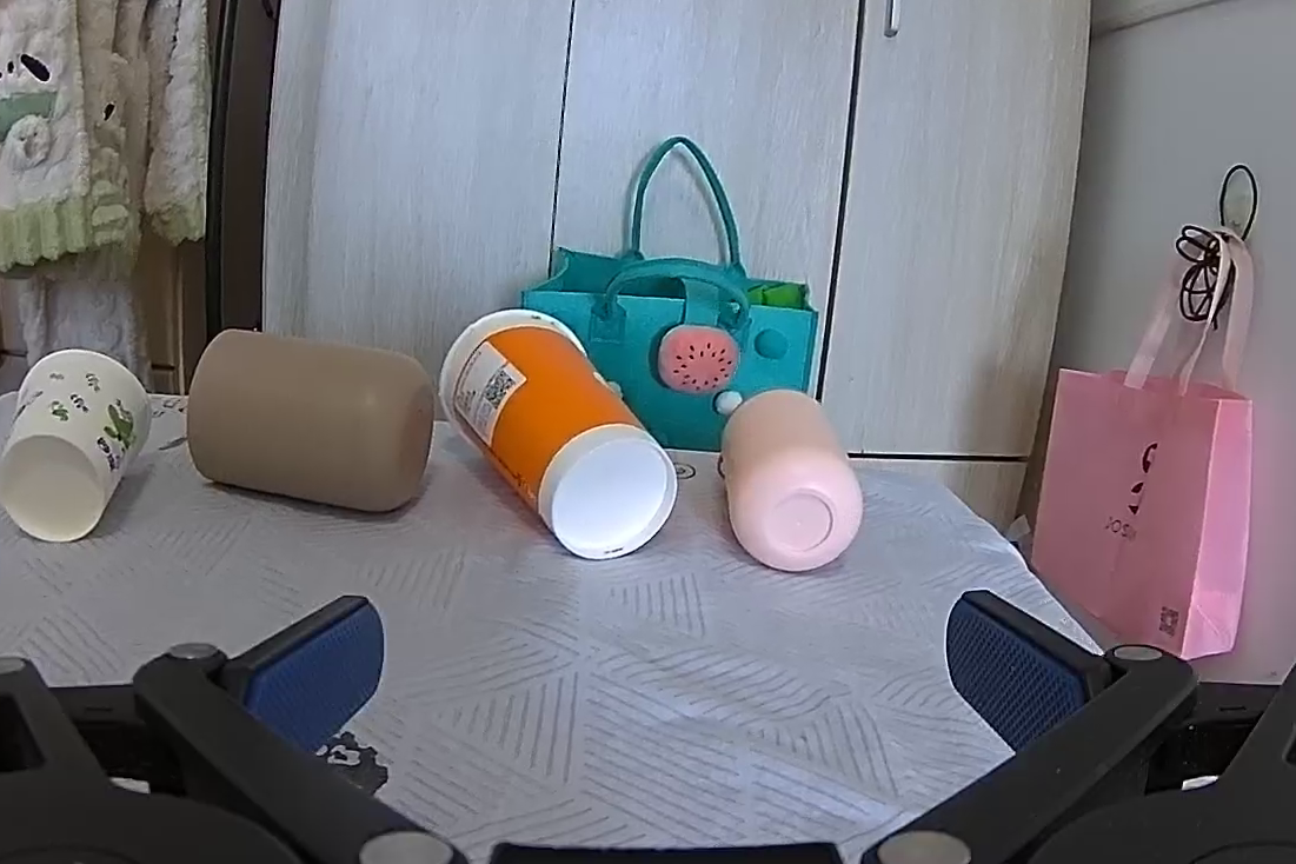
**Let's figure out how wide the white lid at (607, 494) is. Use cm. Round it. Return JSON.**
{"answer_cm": 6}

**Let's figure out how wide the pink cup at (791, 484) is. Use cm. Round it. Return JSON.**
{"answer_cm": 5}

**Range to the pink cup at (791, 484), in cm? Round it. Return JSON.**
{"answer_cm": 37}

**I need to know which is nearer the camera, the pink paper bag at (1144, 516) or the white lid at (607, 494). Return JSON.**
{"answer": "white lid"}

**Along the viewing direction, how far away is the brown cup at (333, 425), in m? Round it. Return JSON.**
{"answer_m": 0.36}

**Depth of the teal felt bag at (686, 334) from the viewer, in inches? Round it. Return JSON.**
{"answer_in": 33}

